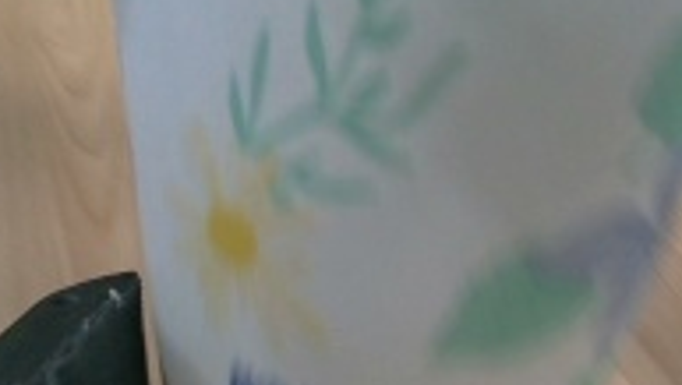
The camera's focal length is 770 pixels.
Q: What is the depth value of point (220,270)? Reply in plain English.
A: 8.4 cm.
Q: Give me the range from the camera to point (478,284). Reply in plain English.
A: Maybe 7.8 cm.
Q: What is the depth value of point (644,323)? Reply in plain English.
A: The camera is 20.7 cm from point (644,323).
Q: What depth would a depth sensor at the camera report for point (408,97)? Reply in plain English.
A: Somewhere near 6.8 cm.
Q: What is the depth value of point (411,1)? Reply in plain English.
A: Point (411,1) sits about 6.5 cm away.
Q: What is the depth value of point (468,90)? Reply in plain English.
A: That's 6.8 cm.
